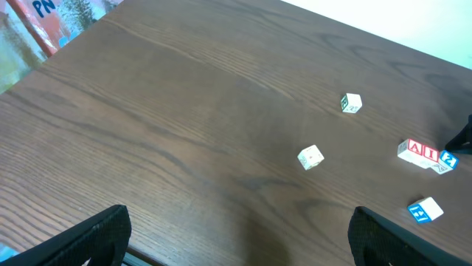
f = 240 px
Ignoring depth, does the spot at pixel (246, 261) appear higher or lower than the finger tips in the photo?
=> lower
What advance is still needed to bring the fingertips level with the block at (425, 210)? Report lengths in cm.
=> ~22.9 cm
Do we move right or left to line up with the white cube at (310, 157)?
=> right
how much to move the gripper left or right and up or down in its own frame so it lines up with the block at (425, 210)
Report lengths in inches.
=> right 12.3 in / down 8.6 in
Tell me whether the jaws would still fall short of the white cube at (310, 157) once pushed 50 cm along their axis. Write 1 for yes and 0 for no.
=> 0
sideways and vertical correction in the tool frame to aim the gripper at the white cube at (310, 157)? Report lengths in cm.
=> right 12.9 cm / down 15.5 cm
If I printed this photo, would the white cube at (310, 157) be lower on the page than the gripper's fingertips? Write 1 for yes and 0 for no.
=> 0
